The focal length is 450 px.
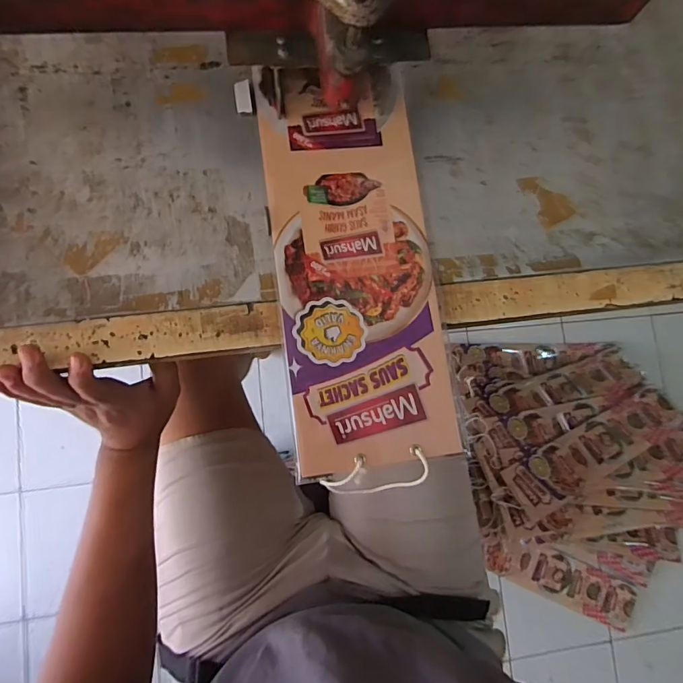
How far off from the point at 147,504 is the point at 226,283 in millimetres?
262

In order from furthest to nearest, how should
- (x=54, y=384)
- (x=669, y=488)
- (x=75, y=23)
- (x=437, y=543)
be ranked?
(x=669, y=488) > (x=437, y=543) > (x=54, y=384) > (x=75, y=23)

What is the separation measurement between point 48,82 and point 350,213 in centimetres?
25.9

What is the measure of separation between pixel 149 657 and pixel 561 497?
945 millimetres

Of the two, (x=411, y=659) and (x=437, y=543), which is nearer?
(x=411, y=659)

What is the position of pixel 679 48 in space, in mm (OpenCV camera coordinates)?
(328, -284, 439)

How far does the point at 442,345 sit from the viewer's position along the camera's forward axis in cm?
36.7

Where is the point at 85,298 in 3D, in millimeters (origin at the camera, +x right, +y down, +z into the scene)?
(-193, -32, 342)

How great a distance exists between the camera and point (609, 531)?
1.20 m

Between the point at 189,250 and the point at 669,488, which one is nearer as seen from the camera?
the point at 189,250

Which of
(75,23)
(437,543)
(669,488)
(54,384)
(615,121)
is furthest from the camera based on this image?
(669,488)

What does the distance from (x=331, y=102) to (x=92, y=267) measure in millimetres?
215

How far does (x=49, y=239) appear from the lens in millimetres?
341

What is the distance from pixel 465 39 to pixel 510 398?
97.1 centimetres

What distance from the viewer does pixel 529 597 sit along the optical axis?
4.261 ft

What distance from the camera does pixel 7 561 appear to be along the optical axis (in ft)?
3.76

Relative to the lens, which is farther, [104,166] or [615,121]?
[615,121]

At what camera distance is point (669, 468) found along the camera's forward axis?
1.20m

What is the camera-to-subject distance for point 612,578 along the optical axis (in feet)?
4.39

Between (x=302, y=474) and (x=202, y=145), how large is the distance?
271 millimetres

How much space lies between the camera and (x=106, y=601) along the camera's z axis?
1.371ft

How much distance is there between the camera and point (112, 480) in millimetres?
445

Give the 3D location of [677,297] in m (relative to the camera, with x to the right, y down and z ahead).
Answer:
(0.308, -0.040, 0.415)
